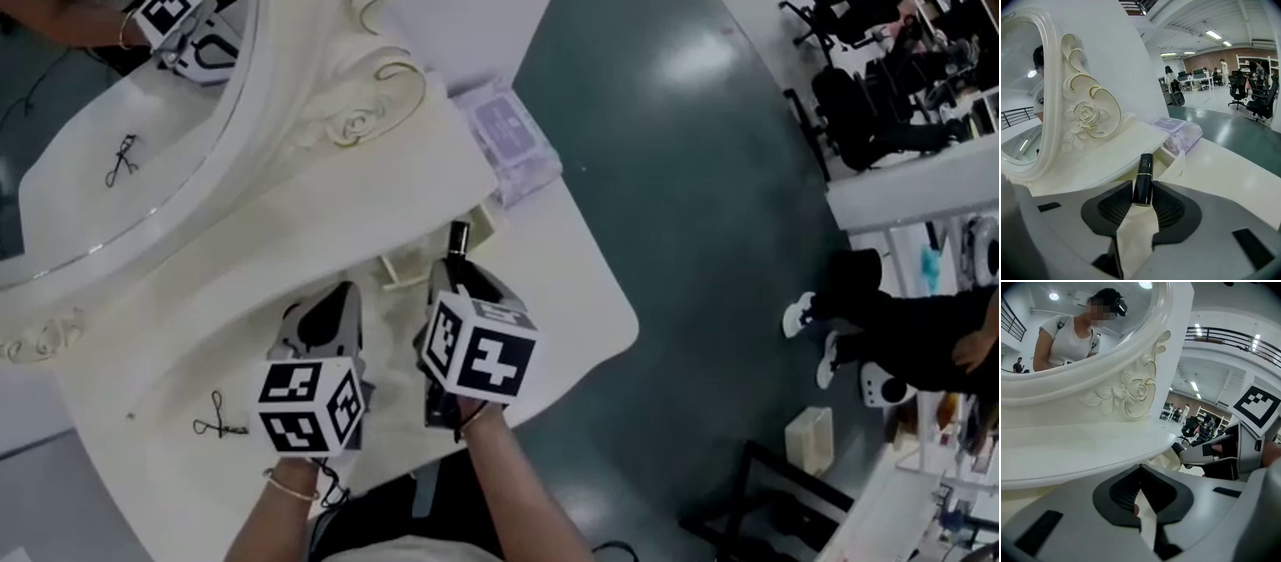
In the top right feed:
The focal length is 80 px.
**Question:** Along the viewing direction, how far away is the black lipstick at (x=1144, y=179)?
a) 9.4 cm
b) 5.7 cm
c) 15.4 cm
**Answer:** a)

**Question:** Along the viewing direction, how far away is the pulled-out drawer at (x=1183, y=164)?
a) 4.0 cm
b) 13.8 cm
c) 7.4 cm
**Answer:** b)

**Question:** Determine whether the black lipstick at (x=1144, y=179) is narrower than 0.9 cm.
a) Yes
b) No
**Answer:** b)

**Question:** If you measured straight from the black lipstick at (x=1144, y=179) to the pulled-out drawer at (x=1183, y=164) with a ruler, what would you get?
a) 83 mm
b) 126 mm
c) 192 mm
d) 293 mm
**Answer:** a)

